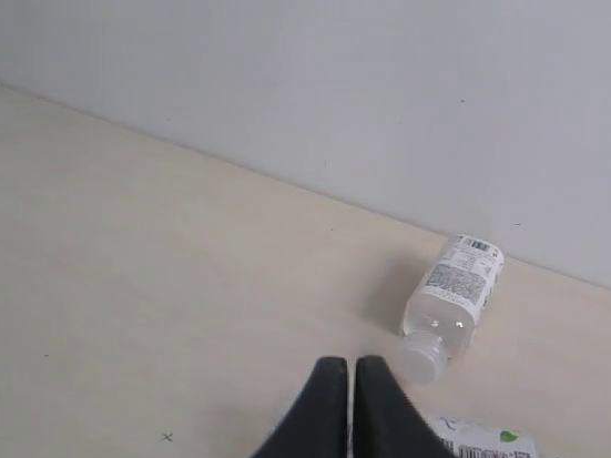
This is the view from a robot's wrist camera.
gripper opening for the bottle located at 450,298 ... 6.0 centimeters.
